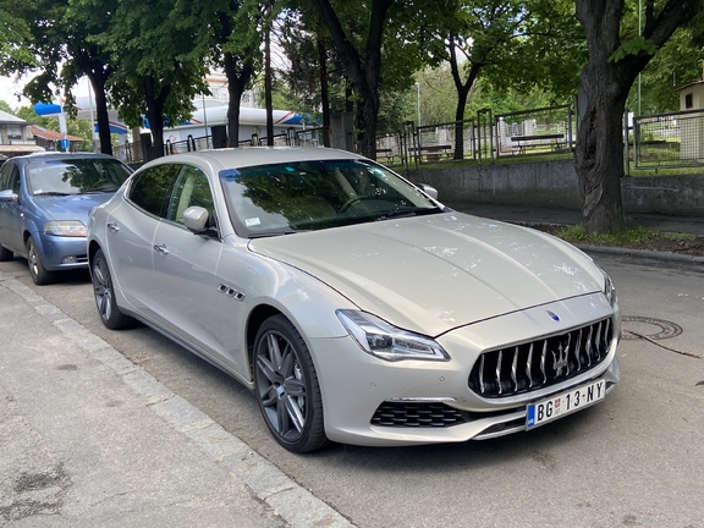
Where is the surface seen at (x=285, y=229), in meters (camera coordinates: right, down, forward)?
(-0.42, -0.22, 4.50)

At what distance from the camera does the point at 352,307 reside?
11.2 ft

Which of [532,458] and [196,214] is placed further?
[196,214]

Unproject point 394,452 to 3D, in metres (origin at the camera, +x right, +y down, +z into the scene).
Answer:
(0.22, 1.00, 3.73)

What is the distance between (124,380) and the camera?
5.19 meters

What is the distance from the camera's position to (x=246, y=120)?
130ft

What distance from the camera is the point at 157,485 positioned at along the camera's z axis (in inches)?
139

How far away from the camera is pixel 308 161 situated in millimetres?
5252

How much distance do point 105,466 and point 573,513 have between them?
2389 millimetres

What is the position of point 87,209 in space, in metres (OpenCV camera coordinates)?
(-3.39, -0.70, 9.12)

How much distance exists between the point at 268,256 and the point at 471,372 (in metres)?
1.42

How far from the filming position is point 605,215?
1059 centimetres

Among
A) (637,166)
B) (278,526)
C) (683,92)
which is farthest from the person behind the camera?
(683,92)

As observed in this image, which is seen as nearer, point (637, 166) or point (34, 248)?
point (34, 248)

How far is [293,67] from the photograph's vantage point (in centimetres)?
2601

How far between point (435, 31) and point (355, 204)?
1489 cm

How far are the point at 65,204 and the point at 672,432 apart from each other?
7818mm

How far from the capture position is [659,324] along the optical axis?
593 centimetres

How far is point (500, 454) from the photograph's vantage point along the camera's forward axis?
361 cm

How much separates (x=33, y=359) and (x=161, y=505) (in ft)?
9.94

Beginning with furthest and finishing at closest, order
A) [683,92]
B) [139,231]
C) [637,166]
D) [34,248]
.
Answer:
[683,92] → [637,166] → [34,248] → [139,231]

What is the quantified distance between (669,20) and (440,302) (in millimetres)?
8329

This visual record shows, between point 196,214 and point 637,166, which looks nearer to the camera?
point 196,214
